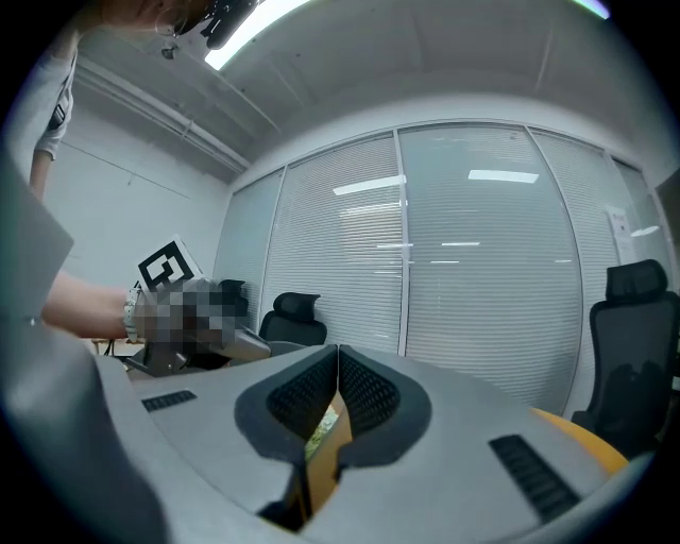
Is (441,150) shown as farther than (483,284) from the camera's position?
Yes

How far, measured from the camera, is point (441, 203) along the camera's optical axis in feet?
2.58

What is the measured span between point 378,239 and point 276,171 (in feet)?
4.60

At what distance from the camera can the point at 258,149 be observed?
1.87m

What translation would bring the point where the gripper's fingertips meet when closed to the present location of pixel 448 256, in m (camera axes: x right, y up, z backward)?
(0.558, 0.116, -0.628)

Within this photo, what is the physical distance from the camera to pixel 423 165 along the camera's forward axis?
0.86 m

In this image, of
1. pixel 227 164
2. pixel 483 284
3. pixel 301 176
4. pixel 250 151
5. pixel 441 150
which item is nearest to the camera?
pixel 483 284

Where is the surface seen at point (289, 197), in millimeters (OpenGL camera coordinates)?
(-465, 641, -1325)

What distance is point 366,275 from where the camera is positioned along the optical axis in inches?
35.68

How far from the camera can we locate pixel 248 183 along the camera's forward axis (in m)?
1.71

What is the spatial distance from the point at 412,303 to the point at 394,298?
0.320 feet

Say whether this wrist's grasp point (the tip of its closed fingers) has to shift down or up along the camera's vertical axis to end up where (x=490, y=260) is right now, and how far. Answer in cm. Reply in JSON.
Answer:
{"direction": "up", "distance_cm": 9.3}

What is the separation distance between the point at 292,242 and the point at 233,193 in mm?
1589

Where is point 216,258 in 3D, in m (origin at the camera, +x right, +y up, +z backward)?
(-1.606, 0.129, -1.748)

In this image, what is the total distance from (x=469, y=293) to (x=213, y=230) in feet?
8.72

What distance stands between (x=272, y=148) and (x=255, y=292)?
1.81 meters

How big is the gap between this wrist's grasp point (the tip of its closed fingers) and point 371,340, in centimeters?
81.3

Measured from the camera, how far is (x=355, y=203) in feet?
3.36

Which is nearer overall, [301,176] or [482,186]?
[482,186]

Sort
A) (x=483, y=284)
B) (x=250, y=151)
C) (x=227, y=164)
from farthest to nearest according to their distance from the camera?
1. (x=250, y=151)
2. (x=227, y=164)
3. (x=483, y=284)

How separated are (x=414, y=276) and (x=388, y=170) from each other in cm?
73.4

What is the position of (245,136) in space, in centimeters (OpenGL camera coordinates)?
(-155.9, 215.9, -193.8)

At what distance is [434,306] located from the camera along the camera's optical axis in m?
0.73

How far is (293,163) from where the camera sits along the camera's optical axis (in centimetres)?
139.7

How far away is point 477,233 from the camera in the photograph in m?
0.68

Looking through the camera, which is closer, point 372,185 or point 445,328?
point 445,328

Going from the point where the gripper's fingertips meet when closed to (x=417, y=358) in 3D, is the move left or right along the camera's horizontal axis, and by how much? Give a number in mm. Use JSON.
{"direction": "right", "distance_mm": 390}
